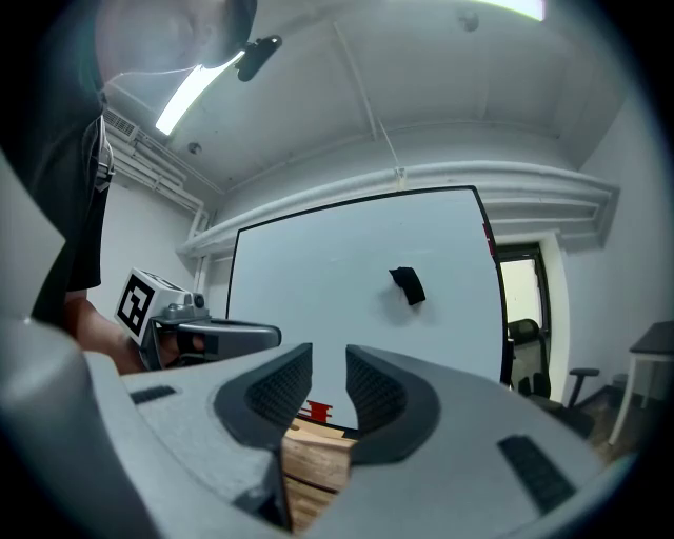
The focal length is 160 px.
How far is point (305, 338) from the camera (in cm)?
58.4
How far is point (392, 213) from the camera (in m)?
0.588
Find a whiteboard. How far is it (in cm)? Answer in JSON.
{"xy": [316, 284], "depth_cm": 62.2}
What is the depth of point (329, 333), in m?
0.561
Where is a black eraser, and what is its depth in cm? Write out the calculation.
Location: (407, 284)
Endpoints: (399, 266), (418, 304)
Span in the image = sqrt((418 - 399)^2 + (304 - 266)^2) = 42 px
Physical span ≈ 13.9 cm
Distance = focal length * physical span / span in the image = 160 * 13.9 / 42 = 53.0 cm
